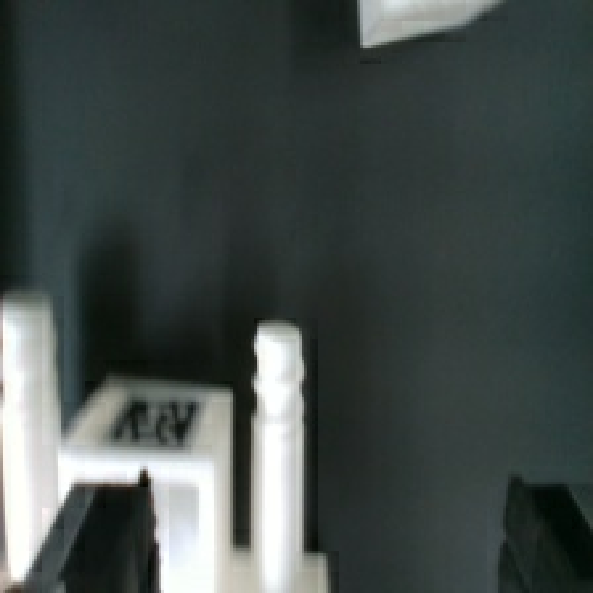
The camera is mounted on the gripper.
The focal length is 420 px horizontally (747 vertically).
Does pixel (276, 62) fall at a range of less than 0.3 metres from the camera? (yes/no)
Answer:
Yes.
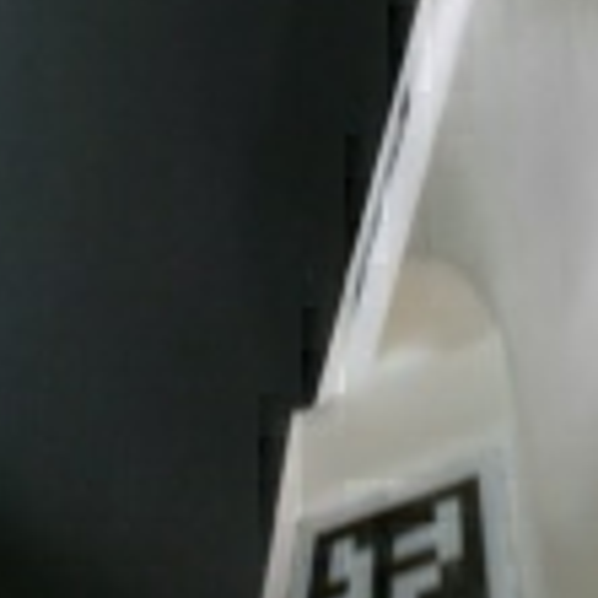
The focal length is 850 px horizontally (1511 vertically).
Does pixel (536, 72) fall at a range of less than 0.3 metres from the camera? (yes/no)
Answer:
Yes.
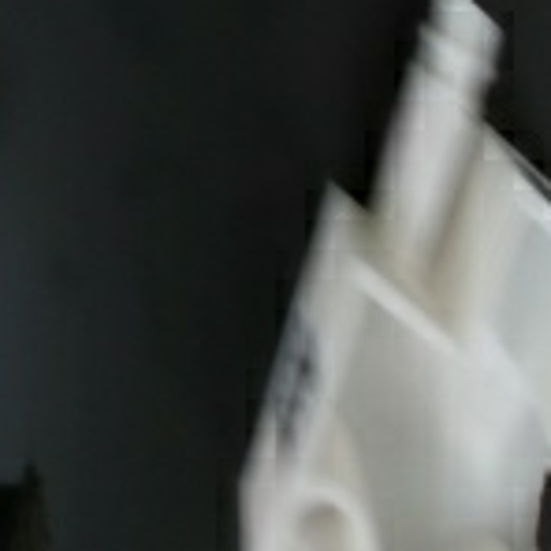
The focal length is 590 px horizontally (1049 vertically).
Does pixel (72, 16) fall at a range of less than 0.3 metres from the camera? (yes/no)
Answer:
Yes.
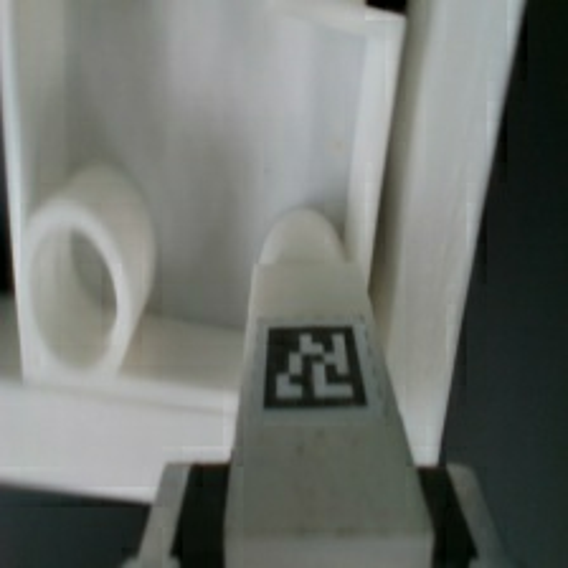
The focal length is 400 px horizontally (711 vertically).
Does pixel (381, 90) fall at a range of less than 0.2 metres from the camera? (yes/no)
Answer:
Yes.
